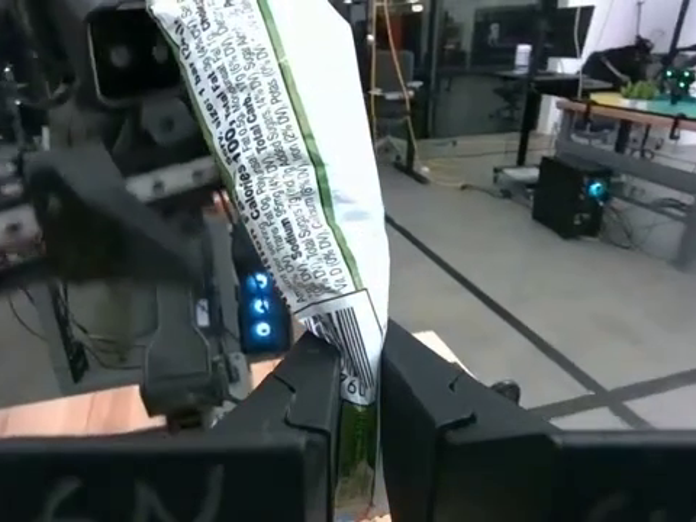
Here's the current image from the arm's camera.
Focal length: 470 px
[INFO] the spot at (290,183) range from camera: 9.0 centimeters.
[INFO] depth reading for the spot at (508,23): 441.9 centimeters.
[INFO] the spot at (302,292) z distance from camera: 9.1 centimeters.
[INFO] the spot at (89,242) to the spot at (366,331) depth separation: 9.1 centimeters.
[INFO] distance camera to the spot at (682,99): 297.3 centimeters.
